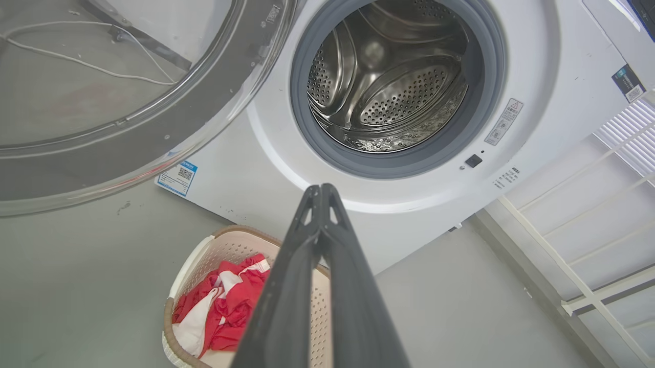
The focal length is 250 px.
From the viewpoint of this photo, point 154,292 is 0.461 m away.
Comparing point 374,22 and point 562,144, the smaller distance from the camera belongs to point 562,144.
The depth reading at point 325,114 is 0.861 m.
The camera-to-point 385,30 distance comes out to 0.676 m.
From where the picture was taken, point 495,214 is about 1.755 m away.
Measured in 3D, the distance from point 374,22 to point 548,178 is 1.583 m.
